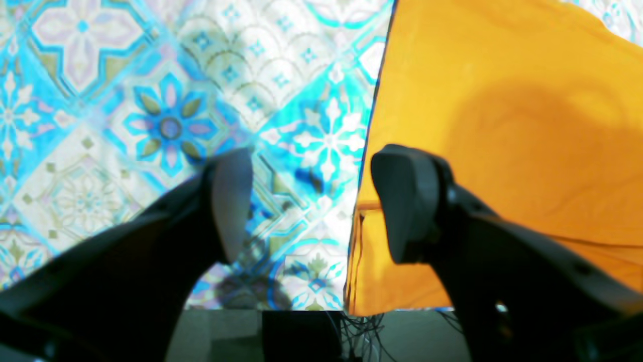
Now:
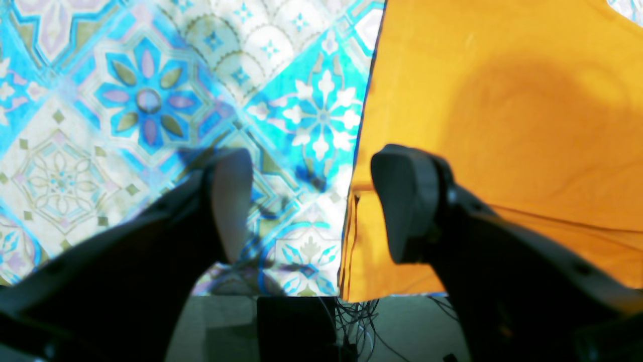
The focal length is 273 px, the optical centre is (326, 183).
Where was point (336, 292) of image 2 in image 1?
[343, 306]
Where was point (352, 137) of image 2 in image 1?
[357, 159]
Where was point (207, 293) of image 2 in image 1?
[219, 307]
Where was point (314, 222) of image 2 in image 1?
[321, 239]
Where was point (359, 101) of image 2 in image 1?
[364, 126]
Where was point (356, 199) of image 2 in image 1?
[361, 217]
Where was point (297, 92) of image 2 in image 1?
[305, 118]
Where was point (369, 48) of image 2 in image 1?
[373, 77]
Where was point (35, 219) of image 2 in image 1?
[60, 237]
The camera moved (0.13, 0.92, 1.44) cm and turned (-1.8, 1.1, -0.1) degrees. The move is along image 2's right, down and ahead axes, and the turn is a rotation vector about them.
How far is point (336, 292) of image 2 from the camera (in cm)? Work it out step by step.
Same point in image 1: (343, 306)
Lens distortion: small
With the camera's turn undone = (343, 306) rotated by (1.8, -1.1, 0.1) degrees = (337, 296)
Shift in y = 296 - 292 = 4 px, too small to triangulate
Depth ≈ 24.3 cm
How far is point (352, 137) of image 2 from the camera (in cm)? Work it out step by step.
Same point in image 1: (357, 159)
Lens distortion: small
With the camera's turn undone = (357, 159) rotated by (1.8, -1.1, 0.1) degrees = (352, 150)
Shift in y = 150 - 137 = 13 px
Pixels from centre = 150 - 183 = -33 px
Depth = (focal length * move down - pixels from centre * move ahead) / shift = (273 * 0.92 - (-33) * 1.44) / 13 = (251.16 - (-47.52)) / 13 = 298.68 / 13 = 23.0 cm
